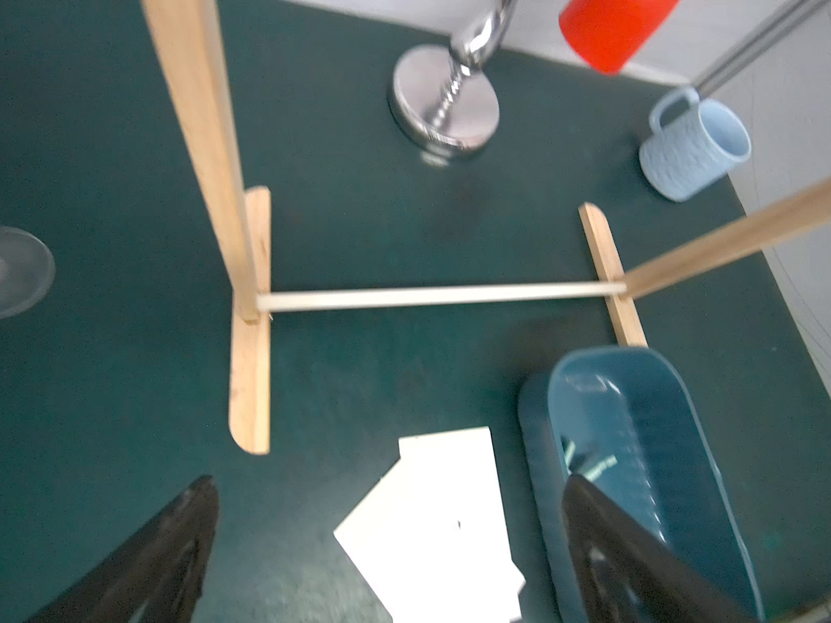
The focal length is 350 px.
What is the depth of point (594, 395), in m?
0.375
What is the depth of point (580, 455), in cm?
35.1
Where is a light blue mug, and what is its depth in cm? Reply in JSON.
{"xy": [690, 152], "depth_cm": 47.2}
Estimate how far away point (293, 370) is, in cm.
30.4
